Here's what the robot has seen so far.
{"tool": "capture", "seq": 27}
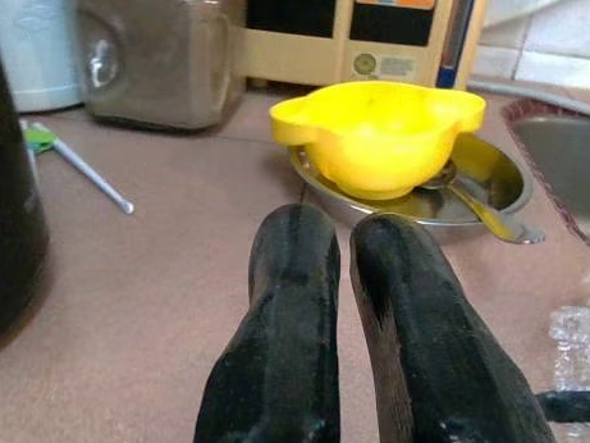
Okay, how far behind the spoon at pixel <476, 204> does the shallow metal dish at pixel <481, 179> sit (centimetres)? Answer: 6.8
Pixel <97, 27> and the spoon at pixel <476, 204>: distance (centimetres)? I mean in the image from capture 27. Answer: 28.0
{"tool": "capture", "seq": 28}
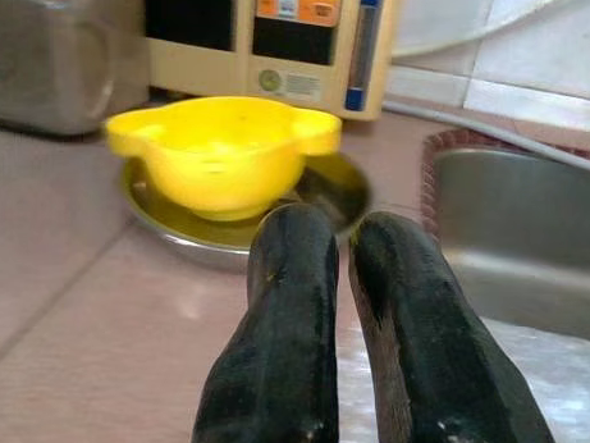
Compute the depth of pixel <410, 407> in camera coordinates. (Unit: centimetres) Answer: 5.9
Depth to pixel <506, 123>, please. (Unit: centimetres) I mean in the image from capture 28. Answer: 55.9
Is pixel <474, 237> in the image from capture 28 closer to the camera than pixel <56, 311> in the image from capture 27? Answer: Nope
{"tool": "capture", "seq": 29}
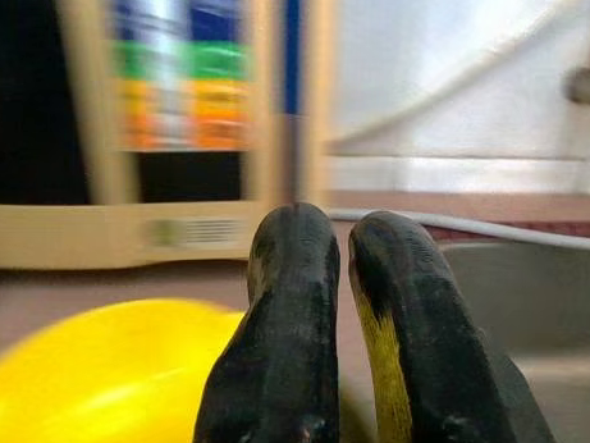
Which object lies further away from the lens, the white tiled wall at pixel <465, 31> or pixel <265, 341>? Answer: white tiled wall at pixel <465, 31>
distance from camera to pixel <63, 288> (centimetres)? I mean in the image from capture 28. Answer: 26.5
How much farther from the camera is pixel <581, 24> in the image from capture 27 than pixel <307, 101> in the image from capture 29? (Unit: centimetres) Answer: 28.3
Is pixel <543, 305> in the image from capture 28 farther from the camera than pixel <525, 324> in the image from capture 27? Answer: Yep
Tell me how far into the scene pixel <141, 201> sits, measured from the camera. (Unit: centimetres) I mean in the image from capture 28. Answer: 30.8
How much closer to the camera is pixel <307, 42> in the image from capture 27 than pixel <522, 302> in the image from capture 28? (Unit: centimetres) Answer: 8.6
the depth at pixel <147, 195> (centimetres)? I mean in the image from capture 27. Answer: 33.3
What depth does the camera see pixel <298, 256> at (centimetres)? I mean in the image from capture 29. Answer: 8.6
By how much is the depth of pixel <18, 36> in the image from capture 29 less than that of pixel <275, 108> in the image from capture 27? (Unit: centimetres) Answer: 8.0
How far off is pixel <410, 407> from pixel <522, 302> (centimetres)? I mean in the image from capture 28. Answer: 53.2
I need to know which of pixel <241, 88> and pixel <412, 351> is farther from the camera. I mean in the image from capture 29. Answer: pixel <241, 88>
